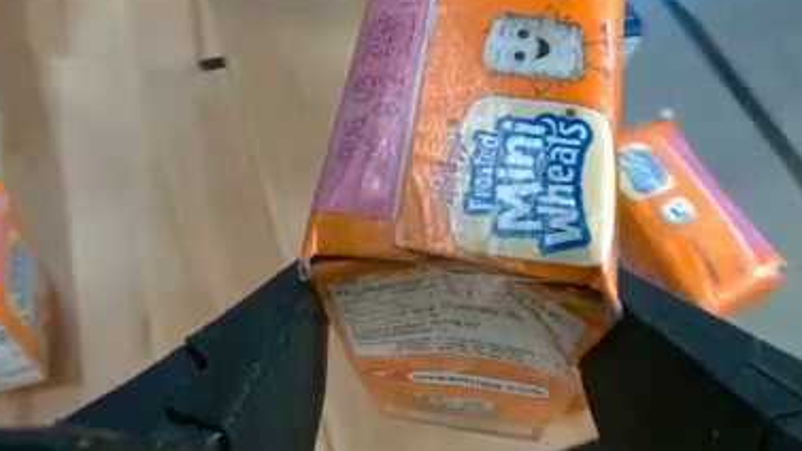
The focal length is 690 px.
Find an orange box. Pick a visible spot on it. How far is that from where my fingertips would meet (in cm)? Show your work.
Where the fingertips would meet: pixel (458, 282), depth ≈ 10.9 cm
Orange box: pixel (460, 226), depth ≈ 8.8 cm
Forward = object depth - fingertip depth = 8.8 - 10.9 = -2.1 cm
Right of the fingertips ≈ -0.2 cm
Down from the fingertips ≈ -1.1 cm
Total distance = √(forward² + right² + down²) = √((-2.1)² + (-0.2)² + (-1.1)²) = 2.4 cm
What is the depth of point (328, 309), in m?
0.102
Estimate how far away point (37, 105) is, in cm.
54.2
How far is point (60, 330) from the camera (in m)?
0.445
